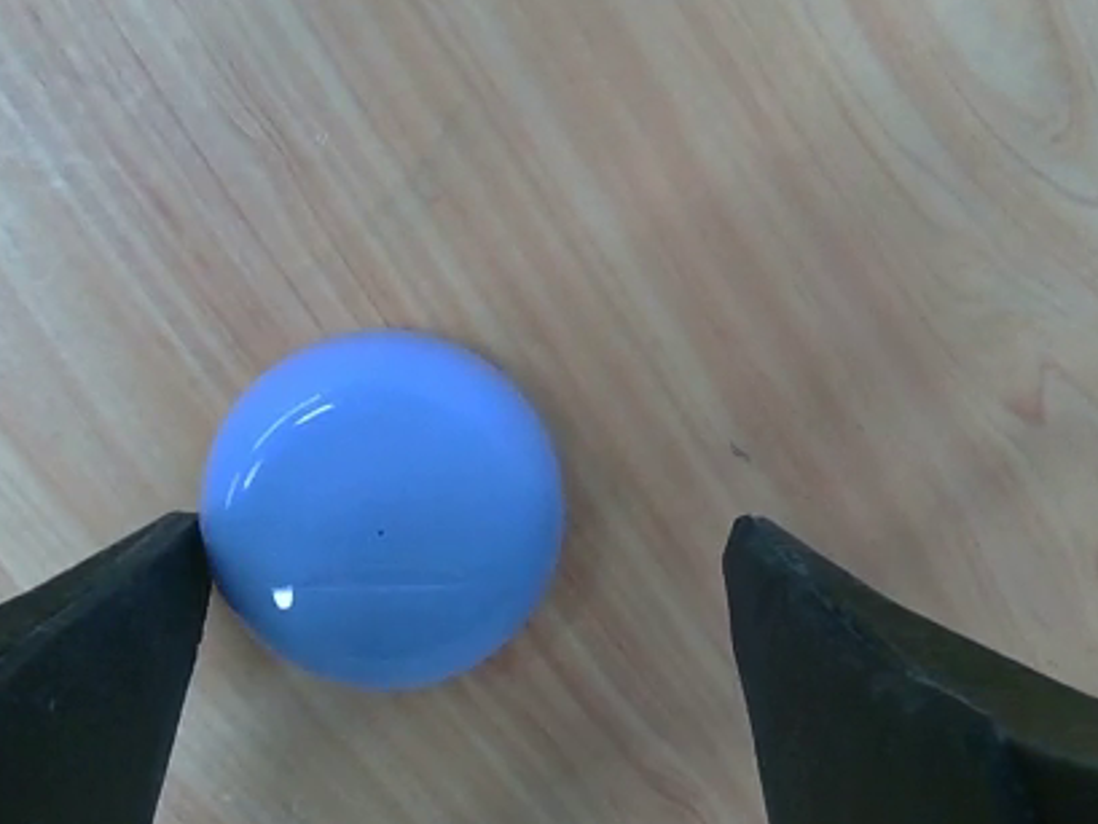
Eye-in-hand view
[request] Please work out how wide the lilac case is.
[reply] 4.8 cm
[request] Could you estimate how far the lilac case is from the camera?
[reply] 13.5 cm
